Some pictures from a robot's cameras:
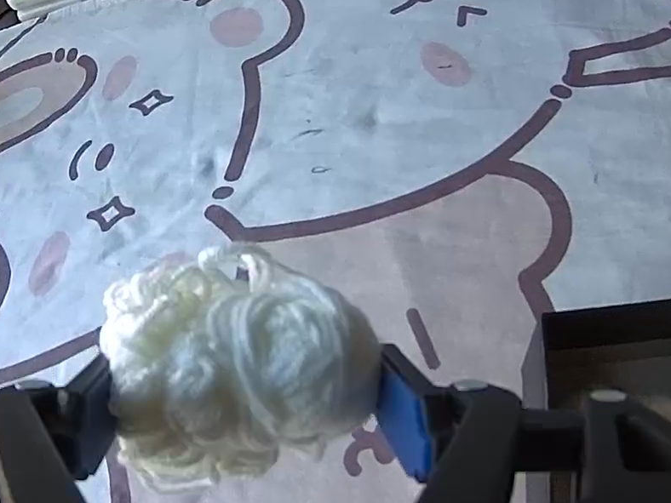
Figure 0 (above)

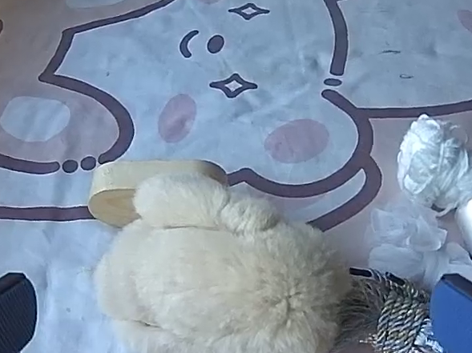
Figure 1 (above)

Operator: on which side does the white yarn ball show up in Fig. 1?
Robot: Right.
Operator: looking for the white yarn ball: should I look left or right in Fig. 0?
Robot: Left.
